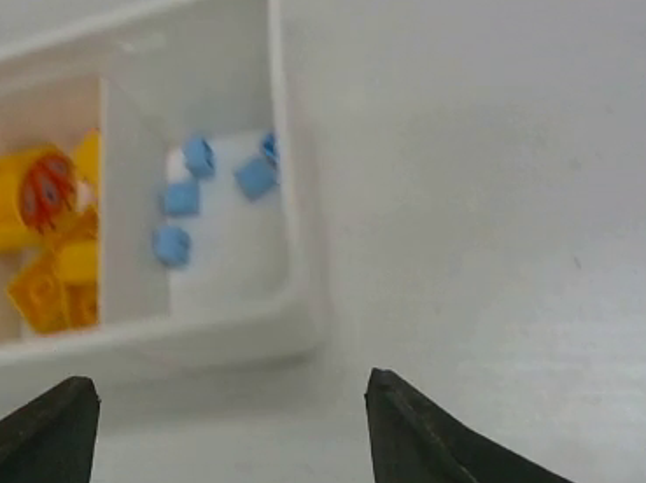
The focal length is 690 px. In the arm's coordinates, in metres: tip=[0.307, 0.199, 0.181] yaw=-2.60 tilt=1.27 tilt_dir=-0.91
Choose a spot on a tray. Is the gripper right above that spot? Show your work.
Tray: pixel (130, 345)
Going straight down, the gripper lands at: (374, 476)
Error right in the picture: about -0.069 m
Error up in the picture: about 0.039 m
Picture right, in the arm's axes = (cos(yaw), sin(yaw)) = (cos(-2.60), sin(-2.60)) = (-0.857, -0.516)
Picture up, in the arm's axes = (-sin(yaw), cos(yaw)) = (0.516, -0.857)
Move = error right * picture right + error up * picture up = -0.069 * (-0.857, -0.516) + 0.039 * (0.516, -0.857) = (0.079, 0.002) m
Goal = tip + move = (0.307, 0.199) + (0.079, 0.002) = (0.386, 0.201) m
Distance to move = sqrt(0.079^2 + 0.002^2) = 0.079 m
Lined up (within 0.02 m)? 0.079 >= 0.02, so no
